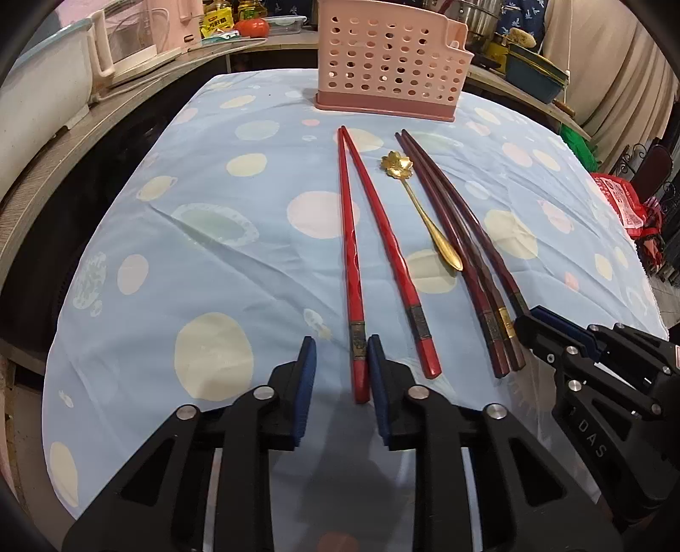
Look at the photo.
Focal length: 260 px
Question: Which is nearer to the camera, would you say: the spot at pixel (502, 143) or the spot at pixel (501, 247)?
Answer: The spot at pixel (501, 247).

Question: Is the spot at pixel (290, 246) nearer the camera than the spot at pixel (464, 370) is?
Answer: No.

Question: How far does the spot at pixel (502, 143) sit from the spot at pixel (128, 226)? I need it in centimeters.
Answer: 42.3 centimeters.

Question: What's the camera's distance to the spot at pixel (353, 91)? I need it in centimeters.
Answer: 24.9 centimeters.

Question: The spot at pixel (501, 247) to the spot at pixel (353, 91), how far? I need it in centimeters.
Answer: 23.4 centimeters.

